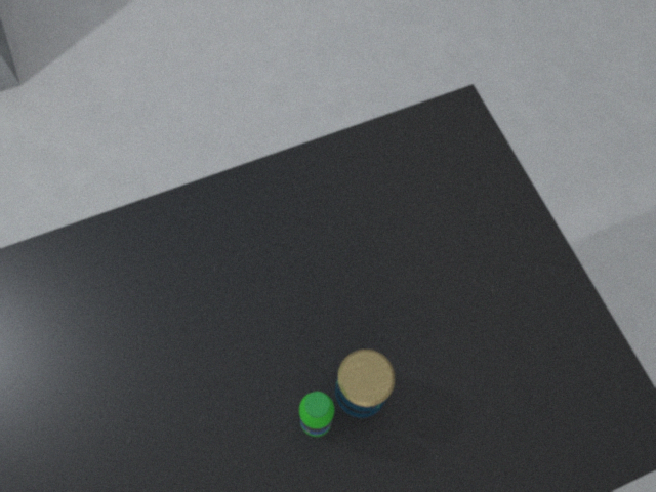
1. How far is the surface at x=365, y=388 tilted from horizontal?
0°
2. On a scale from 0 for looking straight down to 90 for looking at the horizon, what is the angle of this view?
23°
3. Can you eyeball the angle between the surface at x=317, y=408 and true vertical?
90°
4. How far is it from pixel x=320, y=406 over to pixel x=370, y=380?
8 cm
